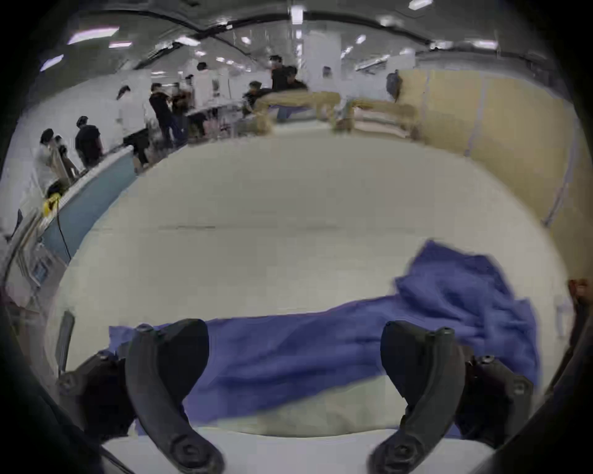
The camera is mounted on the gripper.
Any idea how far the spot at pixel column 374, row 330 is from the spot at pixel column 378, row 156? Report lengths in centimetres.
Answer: 59
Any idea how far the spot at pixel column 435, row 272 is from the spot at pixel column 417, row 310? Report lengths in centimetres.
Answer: 8
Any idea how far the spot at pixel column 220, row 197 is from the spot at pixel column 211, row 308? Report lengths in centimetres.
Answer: 28
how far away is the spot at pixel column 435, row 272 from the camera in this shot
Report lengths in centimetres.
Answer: 21
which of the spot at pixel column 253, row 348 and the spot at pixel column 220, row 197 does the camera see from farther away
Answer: spot at pixel column 220, row 197
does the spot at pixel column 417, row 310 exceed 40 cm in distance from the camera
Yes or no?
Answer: No
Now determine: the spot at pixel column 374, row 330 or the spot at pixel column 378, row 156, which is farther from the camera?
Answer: spot at pixel column 378, row 156
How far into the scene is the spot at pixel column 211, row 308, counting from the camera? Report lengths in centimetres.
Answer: 20
